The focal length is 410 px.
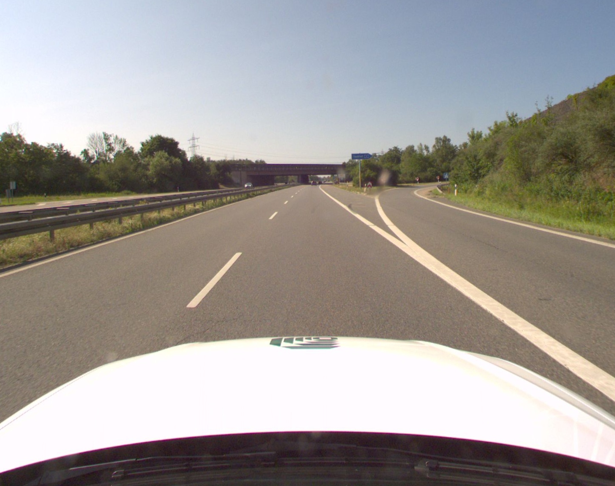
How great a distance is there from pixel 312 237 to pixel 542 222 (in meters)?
8.55

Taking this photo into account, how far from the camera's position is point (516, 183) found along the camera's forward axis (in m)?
26.7

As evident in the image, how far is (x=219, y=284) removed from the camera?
6336mm

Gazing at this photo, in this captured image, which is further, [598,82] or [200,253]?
[598,82]

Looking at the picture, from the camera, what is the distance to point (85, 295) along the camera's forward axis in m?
5.74

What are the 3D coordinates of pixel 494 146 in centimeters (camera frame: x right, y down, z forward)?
(1666, -854, 3674)

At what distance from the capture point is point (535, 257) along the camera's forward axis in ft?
27.2

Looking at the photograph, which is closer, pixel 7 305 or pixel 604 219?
pixel 7 305

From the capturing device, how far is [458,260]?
789 cm

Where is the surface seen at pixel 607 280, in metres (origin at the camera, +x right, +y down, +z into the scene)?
(4.41, 0.50, 6.37)

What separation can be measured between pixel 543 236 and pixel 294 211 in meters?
12.2

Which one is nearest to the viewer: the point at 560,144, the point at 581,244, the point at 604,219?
the point at 581,244

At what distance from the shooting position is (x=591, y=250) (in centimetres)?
897

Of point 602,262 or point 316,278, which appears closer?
point 316,278

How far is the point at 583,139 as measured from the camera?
57.9 feet

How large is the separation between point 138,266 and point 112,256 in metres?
1.36

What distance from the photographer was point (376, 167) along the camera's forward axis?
7521 centimetres

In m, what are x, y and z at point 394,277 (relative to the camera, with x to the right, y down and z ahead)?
(1.36, 0.50, 6.75)

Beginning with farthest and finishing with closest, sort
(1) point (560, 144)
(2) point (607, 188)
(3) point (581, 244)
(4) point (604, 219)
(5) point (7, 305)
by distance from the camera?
(1) point (560, 144)
(2) point (607, 188)
(4) point (604, 219)
(3) point (581, 244)
(5) point (7, 305)

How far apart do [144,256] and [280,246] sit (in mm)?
3014

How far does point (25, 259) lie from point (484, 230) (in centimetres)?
1160

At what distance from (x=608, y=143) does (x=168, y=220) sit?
61.5 feet

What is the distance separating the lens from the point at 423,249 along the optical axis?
9.28 meters
